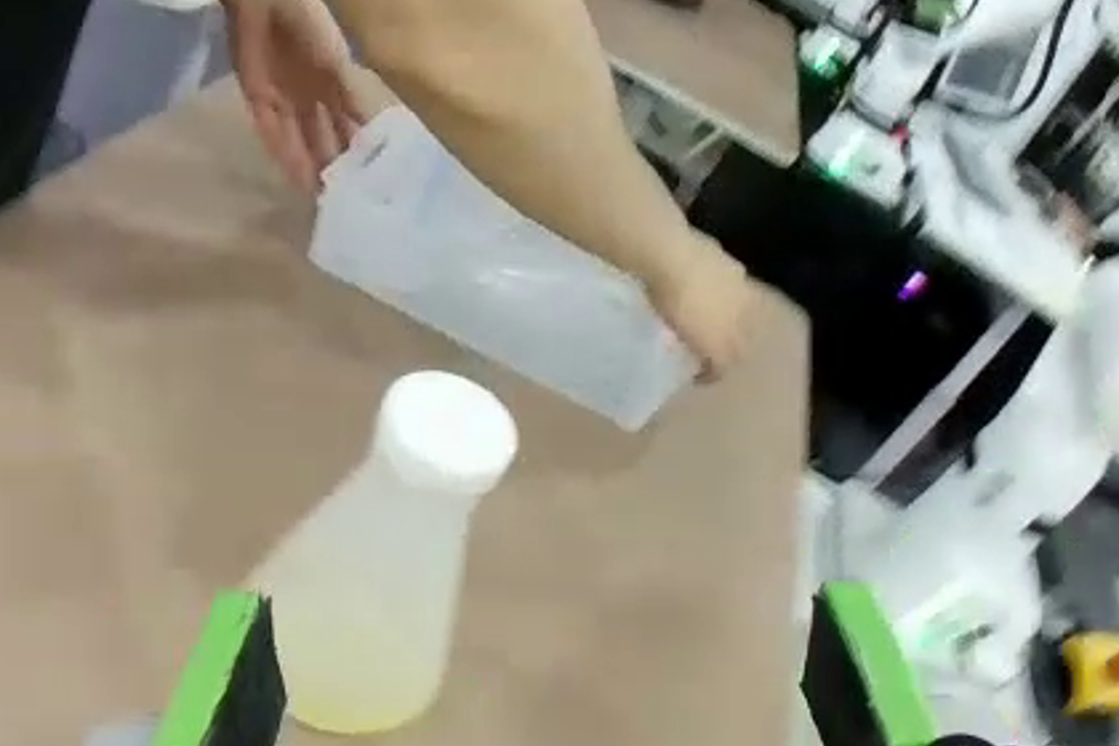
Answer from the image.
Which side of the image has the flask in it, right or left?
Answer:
Left.
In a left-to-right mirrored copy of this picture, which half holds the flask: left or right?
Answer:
Right.
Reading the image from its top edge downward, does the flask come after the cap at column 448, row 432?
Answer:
Yes.
